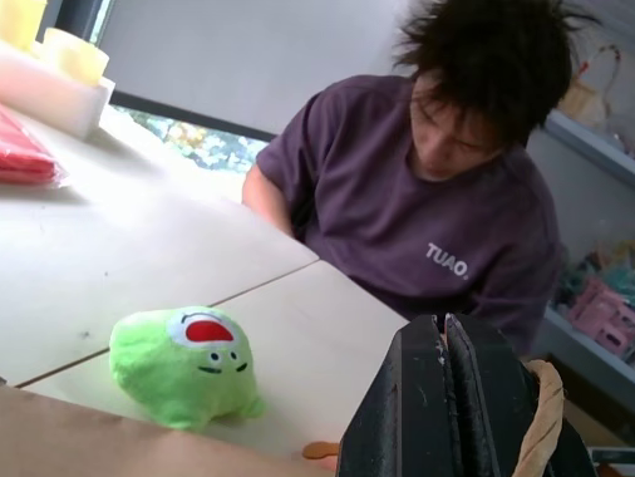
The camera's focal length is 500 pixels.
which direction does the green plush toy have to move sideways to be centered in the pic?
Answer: right
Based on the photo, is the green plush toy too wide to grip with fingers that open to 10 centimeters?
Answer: No.
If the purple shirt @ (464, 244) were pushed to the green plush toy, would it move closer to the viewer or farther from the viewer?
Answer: closer
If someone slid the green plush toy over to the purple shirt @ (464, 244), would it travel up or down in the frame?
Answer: up
